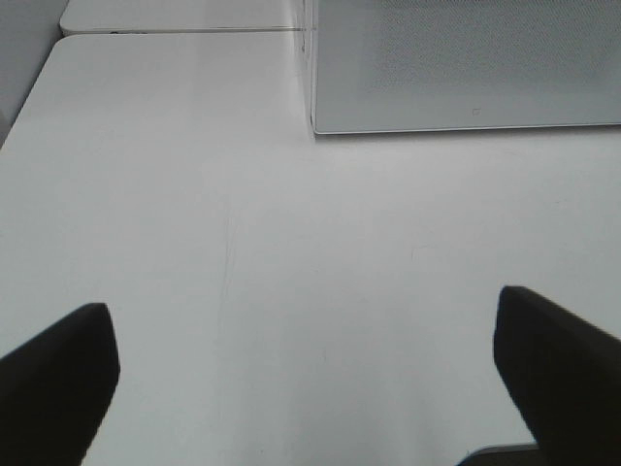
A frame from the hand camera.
Question: Should the end effector go left or right so it's aligned with the microwave at (465, 64)?
Answer: Right.

Question: To line the tool tip up with the microwave at (465, 64), do you move up or down in the image?
Answer: Up.

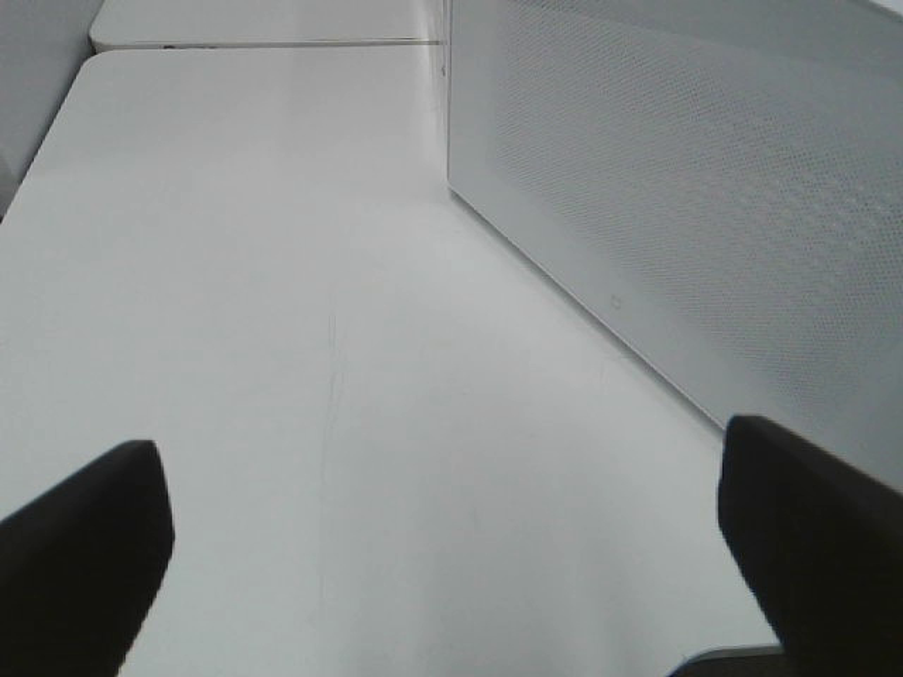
Question: Should the end effector go left or right so it's aligned with the microwave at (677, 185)?
Answer: Right.

